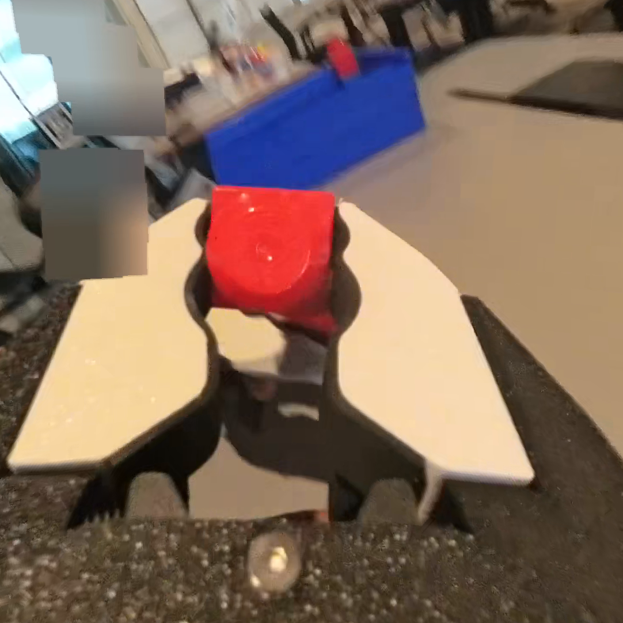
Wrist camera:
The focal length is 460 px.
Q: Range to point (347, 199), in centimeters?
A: 54.1 centimeters
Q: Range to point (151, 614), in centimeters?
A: 4.9 centimeters
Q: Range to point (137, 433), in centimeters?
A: 6.6 centimeters
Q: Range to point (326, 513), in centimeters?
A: 26.7 centimeters
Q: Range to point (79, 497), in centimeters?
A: 6.1 centimeters
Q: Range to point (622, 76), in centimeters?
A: 48.5 centimeters
